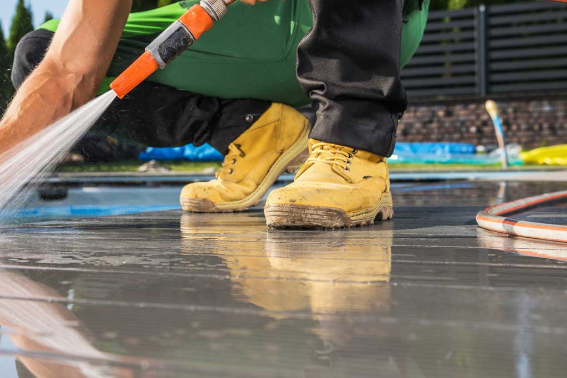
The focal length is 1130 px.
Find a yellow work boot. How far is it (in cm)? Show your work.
Location: (252, 163)
Opposite edges: (194, 212), (305, 117)
Span in the image = √((305 - 194)² + (212 - 117)²) = 146 px
True span ≈ 26.7 cm
Depth = focal length · true span / span in the image = 1130 · 26.7 / 146 = 206.7 cm
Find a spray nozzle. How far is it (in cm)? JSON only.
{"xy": [172, 42], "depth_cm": 162.5}
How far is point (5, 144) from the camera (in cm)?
178.9
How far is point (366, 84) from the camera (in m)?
1.69
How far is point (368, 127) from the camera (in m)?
1.69
